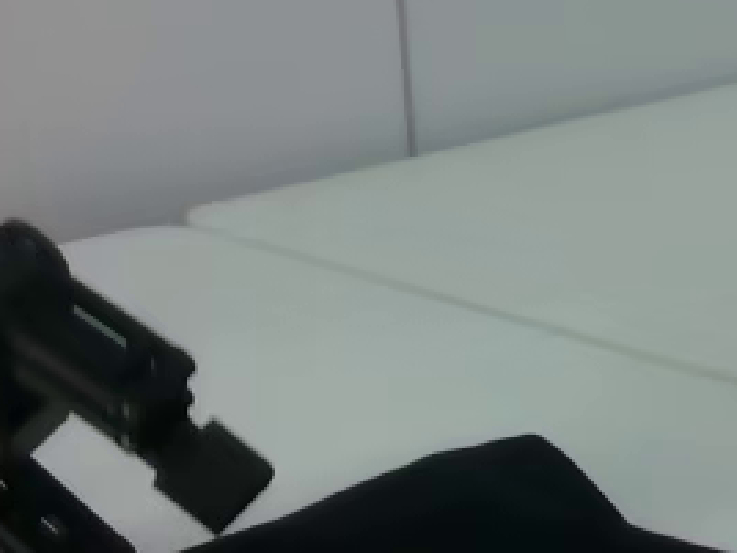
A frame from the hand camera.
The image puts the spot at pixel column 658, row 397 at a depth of 578 mm.
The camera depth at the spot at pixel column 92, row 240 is 863 mm.
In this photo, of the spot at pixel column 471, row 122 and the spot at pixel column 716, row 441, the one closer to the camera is the spot at pixel column 716, row 441.
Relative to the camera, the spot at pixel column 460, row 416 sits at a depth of 576 mm.
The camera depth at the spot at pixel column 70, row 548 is 441 mm.
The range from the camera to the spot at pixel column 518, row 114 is 1067 mm.
